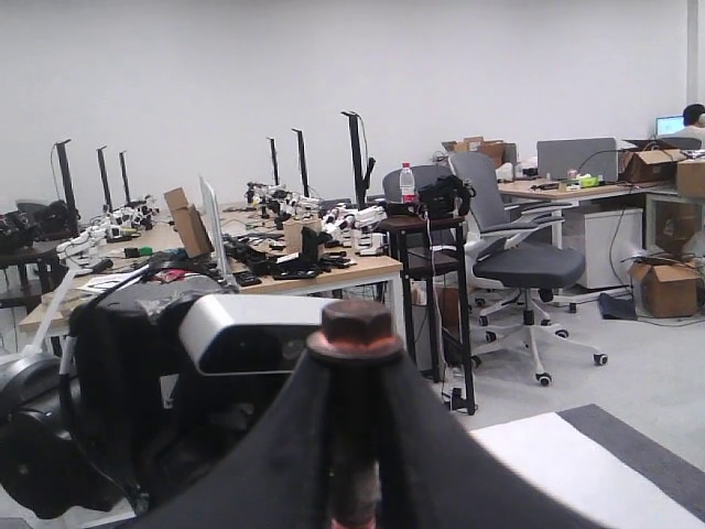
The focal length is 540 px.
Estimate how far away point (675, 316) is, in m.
3.034
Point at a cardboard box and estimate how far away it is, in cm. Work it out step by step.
Pixel: (647, 165)
Endpoints: (654, 150), (654, 181)
Span in pixels = 181 - 150 = 31 px
Actual span ≈ 19.5 cm
Depth = focal length × actual span / span in pixels = 540 × 19.5 / 31 = 339.7 cm
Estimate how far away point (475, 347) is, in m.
2.812
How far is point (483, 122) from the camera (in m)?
4.726
